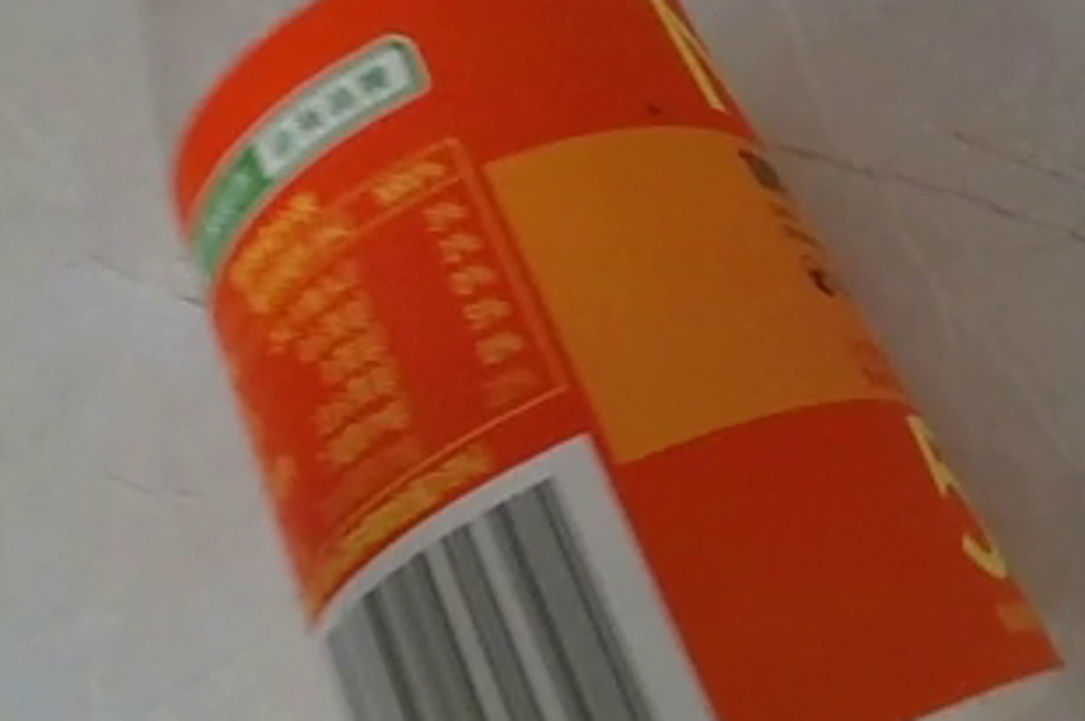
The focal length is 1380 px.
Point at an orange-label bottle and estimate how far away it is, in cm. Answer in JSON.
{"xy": [638, 547], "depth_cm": 9.8}
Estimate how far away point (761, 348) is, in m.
0.11
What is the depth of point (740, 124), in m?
0.13
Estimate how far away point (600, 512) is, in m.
0.10
